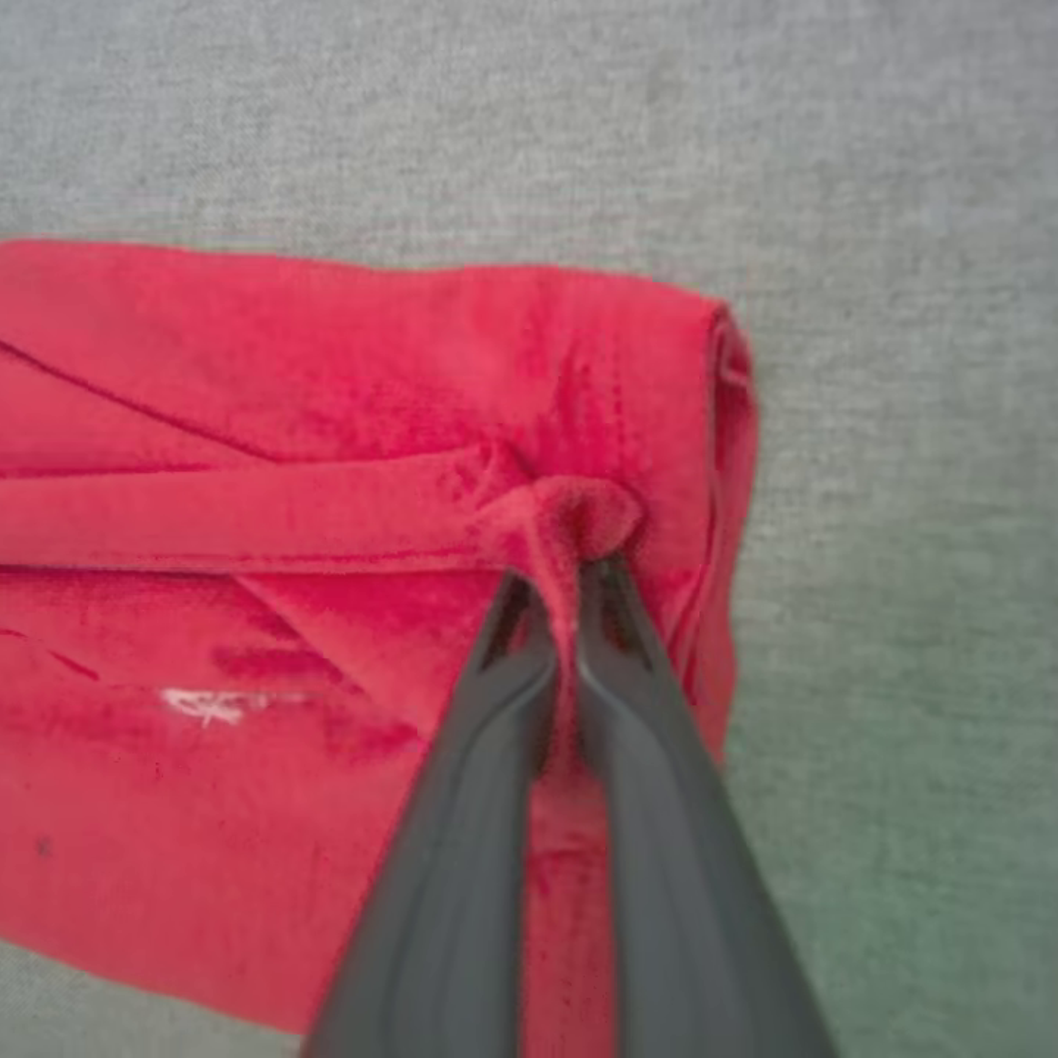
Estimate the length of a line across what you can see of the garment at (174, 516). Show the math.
True size ≈ 13.4 cm
Opposite edges: (143, 987), (192, 253)
Size in the image = √((192 - 143)² + (987 - 253)²) = 736 px
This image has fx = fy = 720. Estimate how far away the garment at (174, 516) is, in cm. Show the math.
Depth = focal length · true size / size in the image = 720 · 13.4 / 736 = 13.1 cm
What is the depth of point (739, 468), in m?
0.104
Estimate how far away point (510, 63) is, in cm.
12.2
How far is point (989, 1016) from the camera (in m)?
0.093
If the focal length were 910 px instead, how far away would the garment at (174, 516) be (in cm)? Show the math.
Depth = focal length · true size / size in the image = 910 · 13.4 / 736 = 16.6 cm
